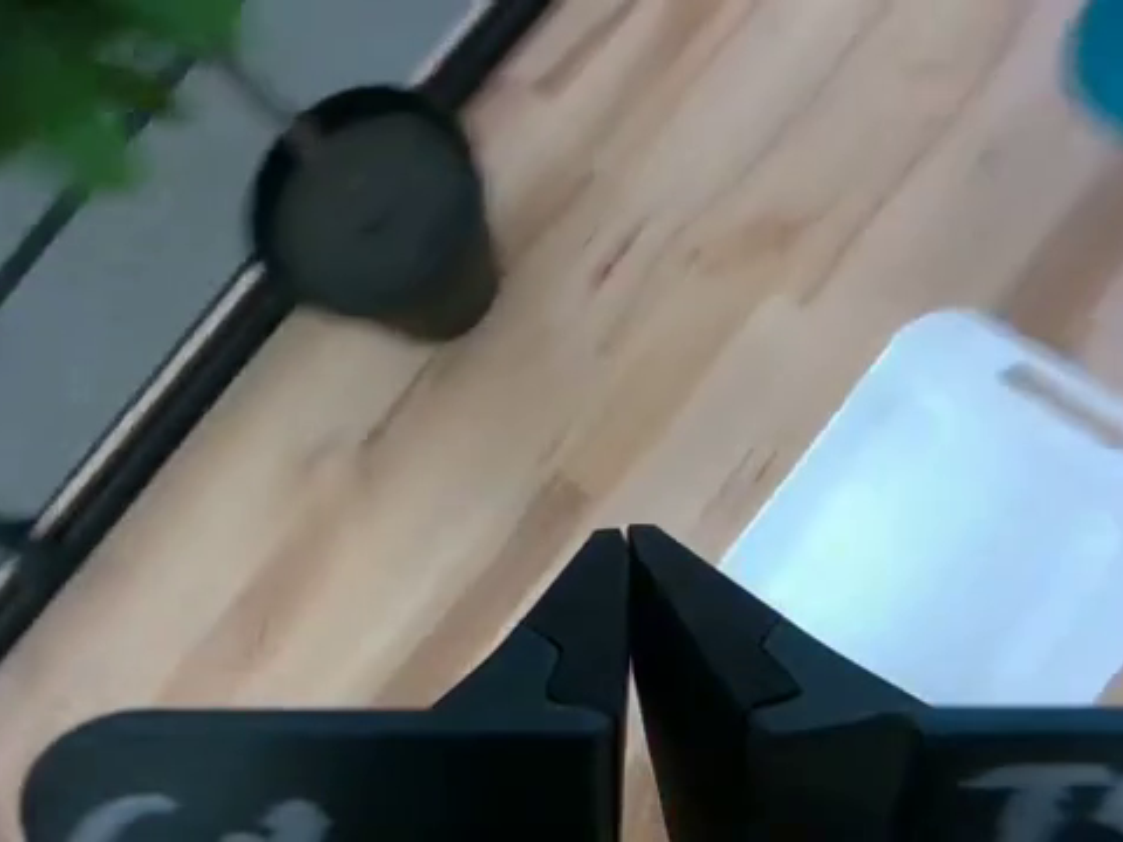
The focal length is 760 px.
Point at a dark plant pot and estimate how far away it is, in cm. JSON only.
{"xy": [375, 214], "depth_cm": 36.2}
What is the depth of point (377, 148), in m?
0.369
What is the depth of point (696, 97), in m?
0.438
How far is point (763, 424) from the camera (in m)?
0.388
